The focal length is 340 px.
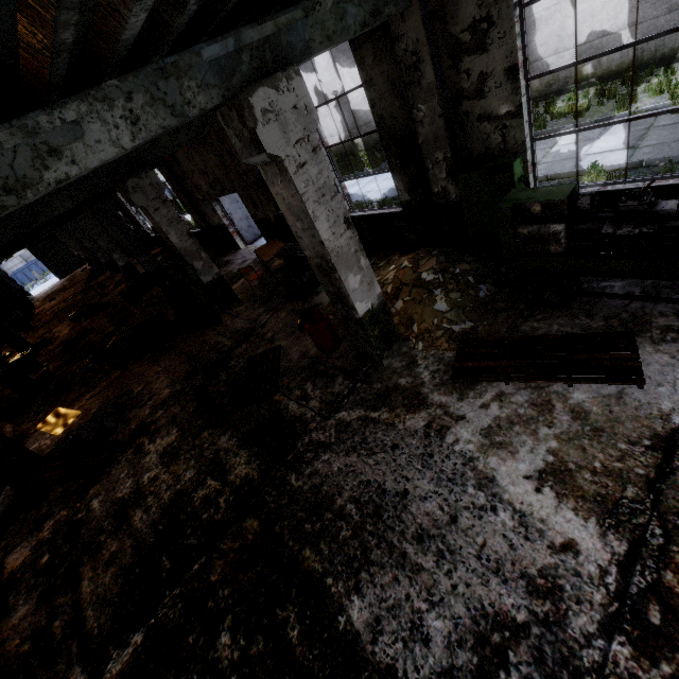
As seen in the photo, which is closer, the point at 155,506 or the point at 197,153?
the point at 155,506

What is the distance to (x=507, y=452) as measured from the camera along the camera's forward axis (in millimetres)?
3666

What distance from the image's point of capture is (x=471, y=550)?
124 inches

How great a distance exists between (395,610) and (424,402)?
231cm

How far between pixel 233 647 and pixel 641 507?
3.99m

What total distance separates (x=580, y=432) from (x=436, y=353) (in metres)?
2.09

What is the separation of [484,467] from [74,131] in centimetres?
472

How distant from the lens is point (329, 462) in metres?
4.54

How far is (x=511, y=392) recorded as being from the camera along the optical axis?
418 cm

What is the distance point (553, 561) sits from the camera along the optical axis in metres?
2.85

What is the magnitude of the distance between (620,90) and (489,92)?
917 centimetres

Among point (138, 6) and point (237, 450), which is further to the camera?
point (237, 450)

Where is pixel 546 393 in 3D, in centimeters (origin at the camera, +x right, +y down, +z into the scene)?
(243, 63, 398)

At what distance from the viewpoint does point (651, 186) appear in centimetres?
438

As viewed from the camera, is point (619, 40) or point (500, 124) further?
point (619, 40)

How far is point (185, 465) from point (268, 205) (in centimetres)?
763

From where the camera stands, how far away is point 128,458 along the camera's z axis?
21.4ft

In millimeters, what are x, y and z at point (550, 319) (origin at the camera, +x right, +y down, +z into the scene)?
(2951, -275, 4758)

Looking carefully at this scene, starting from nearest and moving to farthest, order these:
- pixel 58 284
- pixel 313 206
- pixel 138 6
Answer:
pixel 138 6, pixel 313 206, pixel 58 284

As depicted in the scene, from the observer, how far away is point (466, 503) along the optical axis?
3.46 m

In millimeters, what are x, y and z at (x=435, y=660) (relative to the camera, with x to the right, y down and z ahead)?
(766, 2559, 2707)

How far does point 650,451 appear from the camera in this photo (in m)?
3.14

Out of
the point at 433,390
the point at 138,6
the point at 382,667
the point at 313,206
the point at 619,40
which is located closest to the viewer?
the point at 138,6
